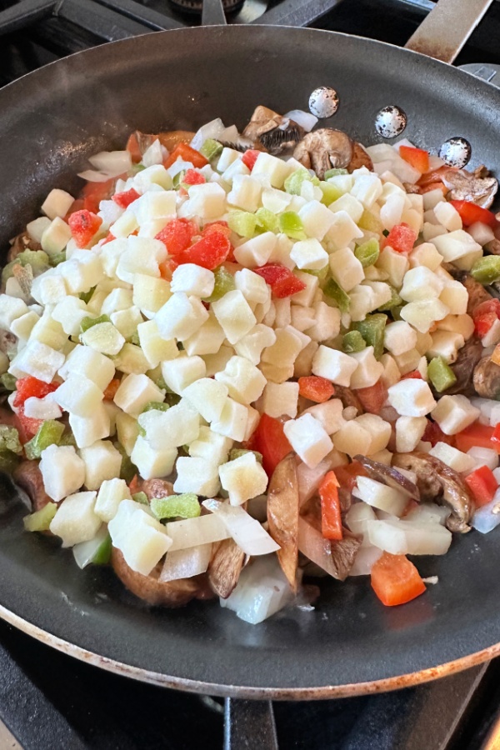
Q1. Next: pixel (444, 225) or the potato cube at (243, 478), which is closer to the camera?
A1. The potato cube at (243, 478).

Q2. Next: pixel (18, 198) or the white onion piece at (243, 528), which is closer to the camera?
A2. The white onion piece at (243, 528).

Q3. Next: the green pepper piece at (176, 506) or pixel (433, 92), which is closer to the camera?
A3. The green pepper piece at (176, 506).

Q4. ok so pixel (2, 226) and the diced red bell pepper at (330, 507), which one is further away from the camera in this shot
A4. Pixel (2, 226).

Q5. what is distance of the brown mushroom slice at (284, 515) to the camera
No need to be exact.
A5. 27 centimeters.

